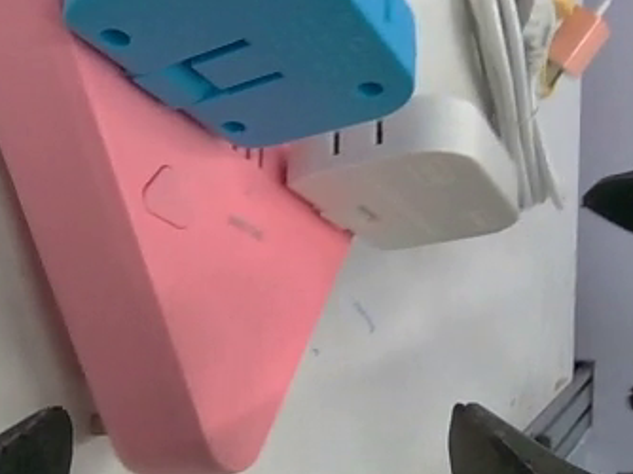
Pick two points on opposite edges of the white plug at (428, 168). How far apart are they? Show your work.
Actual span: about 6.0 cm
Endpoints: (296, 192), (507, 155)
Span in the image = sqrt((507 - 296)^2 + (192 - 155)^2) = 214 px
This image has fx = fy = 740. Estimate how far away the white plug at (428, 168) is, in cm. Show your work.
Distance from the camera = focal length * actual span / span in the image = 740 * 6.0 / 214 = 20.7 cm
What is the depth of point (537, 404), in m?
0.608
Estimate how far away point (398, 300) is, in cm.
36.8
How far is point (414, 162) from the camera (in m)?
0.191
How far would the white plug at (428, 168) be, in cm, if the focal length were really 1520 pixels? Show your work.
Distance from the camera = focal length * actual span / span in the image = 1520 * 6.0 / 214 = 42.6 cm
